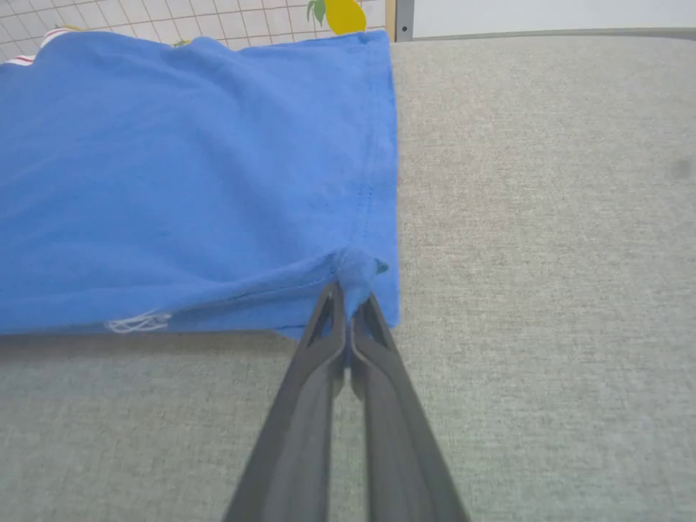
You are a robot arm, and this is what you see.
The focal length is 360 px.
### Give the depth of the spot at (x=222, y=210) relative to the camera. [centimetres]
Roughly 16.1 cm from the viewpoint.

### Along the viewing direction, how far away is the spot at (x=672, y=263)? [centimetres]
About 15.6 cm.

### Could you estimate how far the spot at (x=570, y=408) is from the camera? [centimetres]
Depth: 12.7 cm.

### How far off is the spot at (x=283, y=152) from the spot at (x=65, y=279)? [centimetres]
Best guess: 11.1 cm.

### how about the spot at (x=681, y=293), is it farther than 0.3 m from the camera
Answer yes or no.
No.

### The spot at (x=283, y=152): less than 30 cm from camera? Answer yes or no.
Yes.

